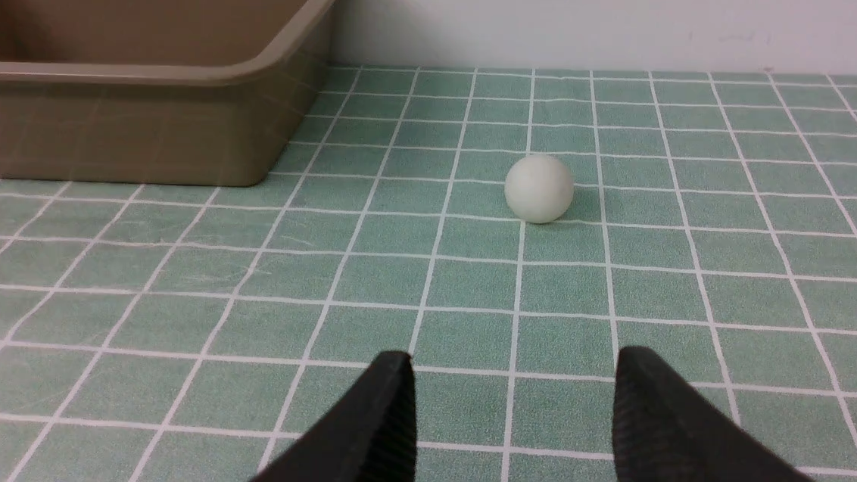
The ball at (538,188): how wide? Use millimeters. I'd put it at 40 mm.
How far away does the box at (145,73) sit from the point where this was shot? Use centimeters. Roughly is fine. Close to 36 cm.
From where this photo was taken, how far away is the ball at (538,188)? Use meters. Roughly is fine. Its depth is about 0.39 m.
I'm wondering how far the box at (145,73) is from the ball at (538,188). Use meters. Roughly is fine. My estimate is 0.22 m.
